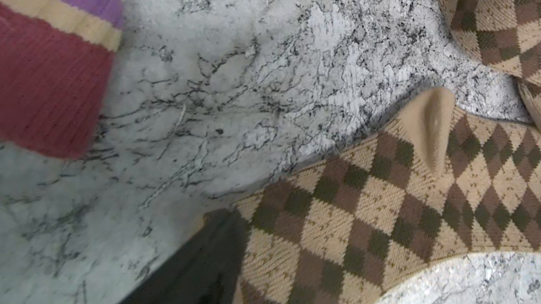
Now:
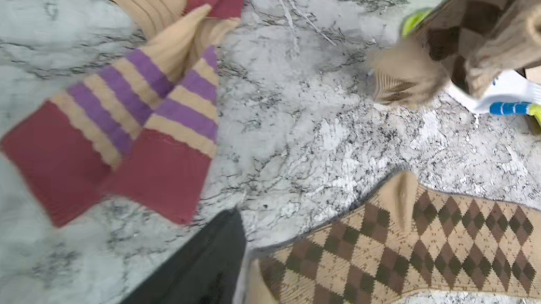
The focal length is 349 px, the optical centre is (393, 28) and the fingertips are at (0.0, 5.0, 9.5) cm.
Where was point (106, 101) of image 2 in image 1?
out of view
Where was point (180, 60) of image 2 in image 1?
out of view
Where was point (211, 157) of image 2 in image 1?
[112, 50]
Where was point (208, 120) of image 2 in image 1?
out of view
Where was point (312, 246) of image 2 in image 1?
[296, 193]
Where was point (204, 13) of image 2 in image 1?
out of view
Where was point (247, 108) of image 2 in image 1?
out of view
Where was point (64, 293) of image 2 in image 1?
out of view
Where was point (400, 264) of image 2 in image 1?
[428, 220]
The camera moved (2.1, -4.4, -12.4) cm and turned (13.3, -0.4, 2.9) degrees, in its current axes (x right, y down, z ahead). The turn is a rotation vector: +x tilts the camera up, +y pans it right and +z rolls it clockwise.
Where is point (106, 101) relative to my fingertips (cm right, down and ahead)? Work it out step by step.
Match in image 1: out of view, so can't triangulate
Depth ≈ 25.1 cm
Right of the camera ≈ -20.8 cm
Down from the camera ≈ 4.9 cm
From the fingertips = (right, down, depth) - fingertips = (-20.8, 4.9, 25.1) - (0.0, 5.0, 9.5) = (-20.8, -0.1, 15.6) cm
Would the fingertips close on that exact spot? no
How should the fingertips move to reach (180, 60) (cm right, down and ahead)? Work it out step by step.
Match in image 1: out of view, so can't triangulate
Depth ≈ 27.5 cm
Right of the camera ≈ -16.9 cm
Down from the camera ≈ 2.4 cm
From the fingertips = (right, down, depth) - fingertips = (-16.9, 2.4, 27.5) - (0.0, 5.0, 9.5) = (-16.9, -2.6, 18.0) cm
Would the fingertips close on that exact spot? no
